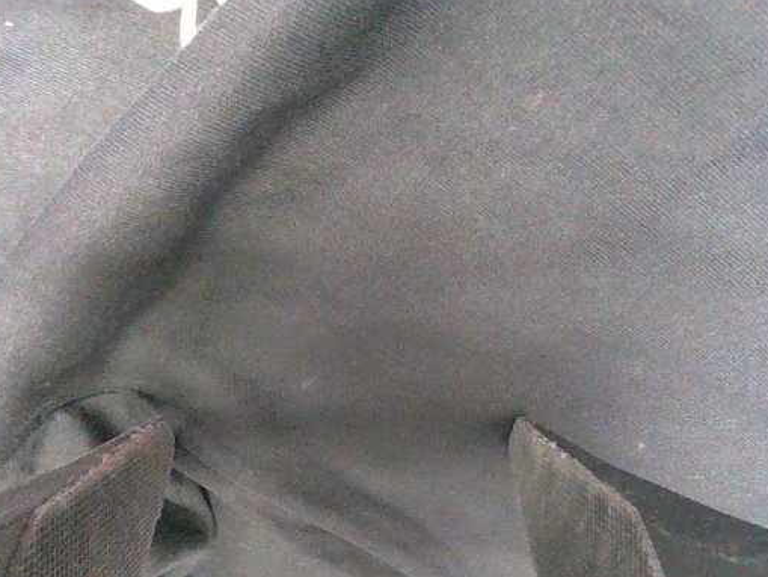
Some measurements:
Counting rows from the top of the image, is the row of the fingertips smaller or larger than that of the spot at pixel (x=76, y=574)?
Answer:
Smaller.
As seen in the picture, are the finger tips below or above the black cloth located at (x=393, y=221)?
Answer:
Below.
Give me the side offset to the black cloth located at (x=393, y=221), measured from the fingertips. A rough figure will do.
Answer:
Right 1 cm.
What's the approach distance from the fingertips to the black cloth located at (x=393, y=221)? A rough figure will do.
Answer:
Approx. 2 cm.
